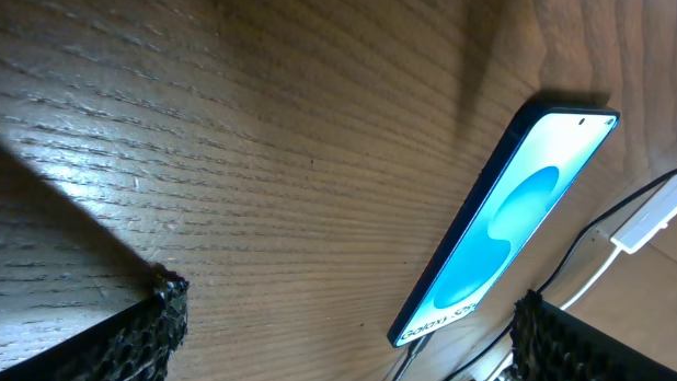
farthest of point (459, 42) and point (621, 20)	Point (621, 20)
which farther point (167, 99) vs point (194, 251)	Point (194, 251)
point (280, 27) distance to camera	67 millimetres
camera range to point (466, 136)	122 millimetres
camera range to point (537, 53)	114 millimetres
